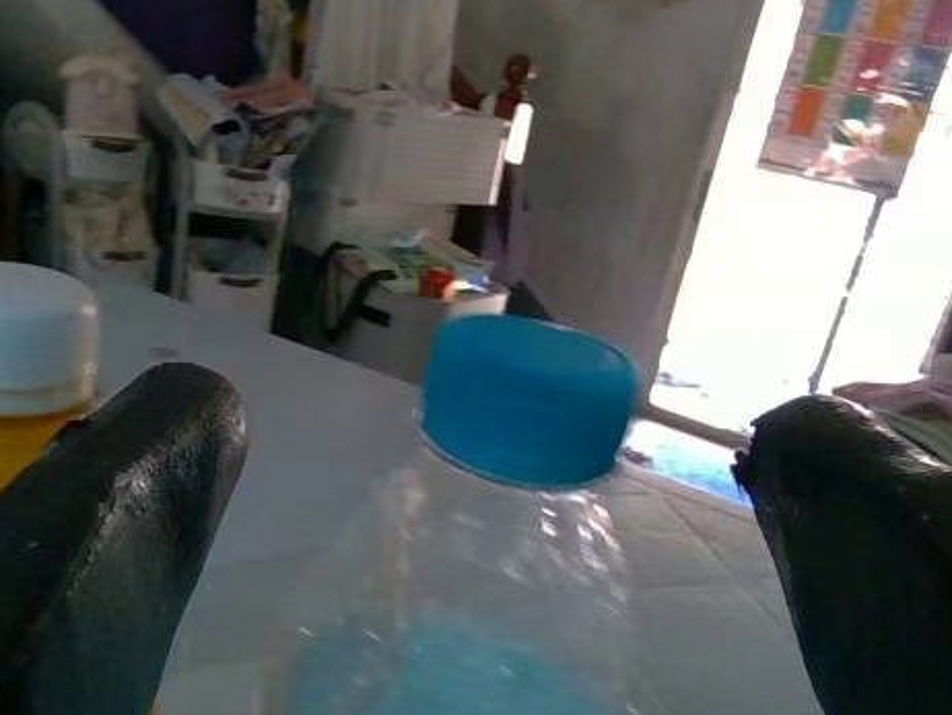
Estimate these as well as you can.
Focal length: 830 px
> Width of the blue cap @ (532, 400) please. Use cm. Digits only.
3
> How far away from the viewer does the blue cap @ (532, 400) sit (cm)? Digits only.
11
> Range to the bottle @ (1, 334) (cm)? Digits only.
13
